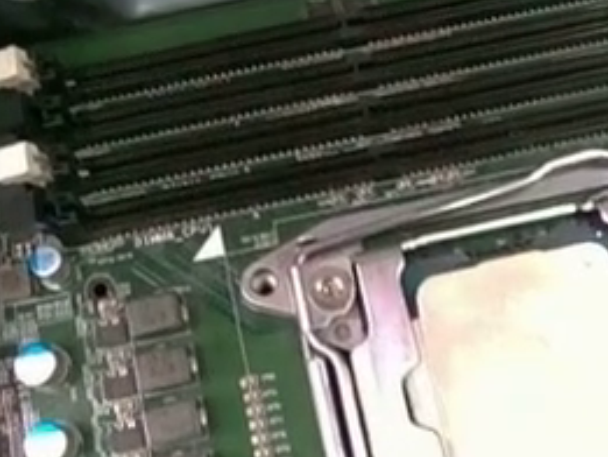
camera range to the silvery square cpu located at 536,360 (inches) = 6.7
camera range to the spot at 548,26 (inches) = 7.6
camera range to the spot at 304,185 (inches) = 7.4
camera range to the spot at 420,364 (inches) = 6.8
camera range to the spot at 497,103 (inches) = 7.5
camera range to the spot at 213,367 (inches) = 7.1
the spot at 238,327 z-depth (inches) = 7.2
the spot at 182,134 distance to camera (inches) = 7.5
